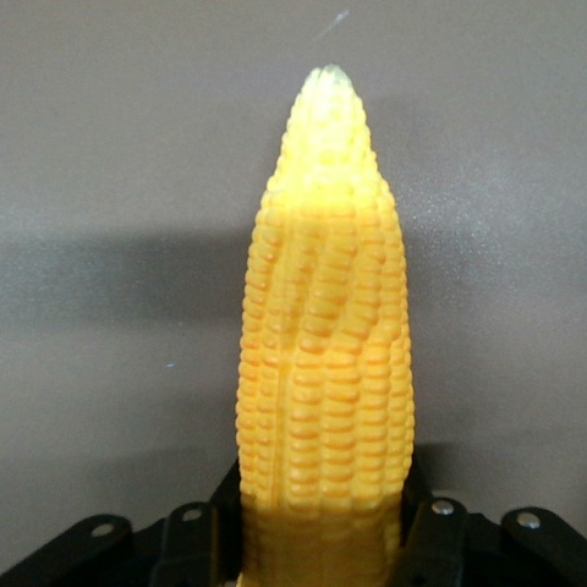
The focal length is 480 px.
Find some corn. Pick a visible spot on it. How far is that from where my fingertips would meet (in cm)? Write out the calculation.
Where the fingertips would meet: pixel (330, 467), depth ≈ 16.4 cm
Corn: pixel (324, 406), depth ≈ 11.8 cm
Ahead = object depth − fingertip depth = 11.8 − 16.4 = -4.6 cm
Right of the fingertips ≈ 0.2 cm
Down from the fingertips ≈ -3.2 cm
Distance = √(ahead² + right² + down²) = √((-4.6)² + 0.2² + (-3.2)²) = 5.6 cm
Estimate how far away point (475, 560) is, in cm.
10.3
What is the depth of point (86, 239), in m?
0.142
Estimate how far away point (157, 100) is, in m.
0.139
